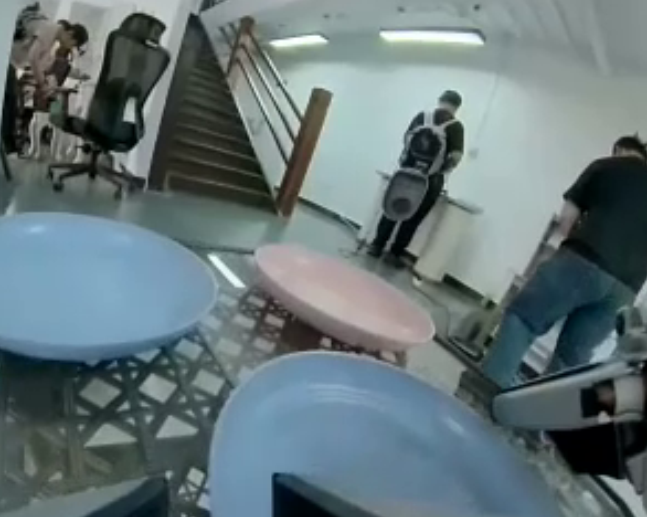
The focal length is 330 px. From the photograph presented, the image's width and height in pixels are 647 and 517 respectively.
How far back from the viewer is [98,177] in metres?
2.169

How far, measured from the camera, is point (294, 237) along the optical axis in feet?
8.635

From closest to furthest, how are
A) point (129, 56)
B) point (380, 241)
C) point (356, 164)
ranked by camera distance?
point (129, 56), point (380, 241), point (356, 164)

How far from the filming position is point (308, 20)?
4152 millimetres

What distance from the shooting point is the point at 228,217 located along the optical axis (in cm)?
241.6

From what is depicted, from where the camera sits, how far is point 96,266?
29.6 cm

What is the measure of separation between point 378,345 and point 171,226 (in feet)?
5.482

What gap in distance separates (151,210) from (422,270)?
238.5 centimetres

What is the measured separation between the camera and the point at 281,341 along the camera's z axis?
1.065ft

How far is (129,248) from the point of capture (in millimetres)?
326

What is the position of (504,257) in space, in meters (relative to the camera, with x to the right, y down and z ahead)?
(1.680, -0.045, 3.145)

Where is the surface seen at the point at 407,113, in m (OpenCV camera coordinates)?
(0.999, -1.641, 3.904)

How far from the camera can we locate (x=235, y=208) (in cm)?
278.4

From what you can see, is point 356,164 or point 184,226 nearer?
point 184,226

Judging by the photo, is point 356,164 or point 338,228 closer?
point 338,228

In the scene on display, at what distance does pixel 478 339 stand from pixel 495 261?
85.1 cm

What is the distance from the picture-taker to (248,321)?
33.5 centimetres

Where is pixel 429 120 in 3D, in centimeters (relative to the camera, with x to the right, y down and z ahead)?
(90.2, -113.3, 282.8)

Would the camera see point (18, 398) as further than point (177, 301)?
No

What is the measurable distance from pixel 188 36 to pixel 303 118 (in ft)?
4.266

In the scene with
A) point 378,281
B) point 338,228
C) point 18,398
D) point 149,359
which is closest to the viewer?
point 18,398

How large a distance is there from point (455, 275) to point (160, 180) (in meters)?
2.881

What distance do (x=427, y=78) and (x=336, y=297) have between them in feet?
13.166
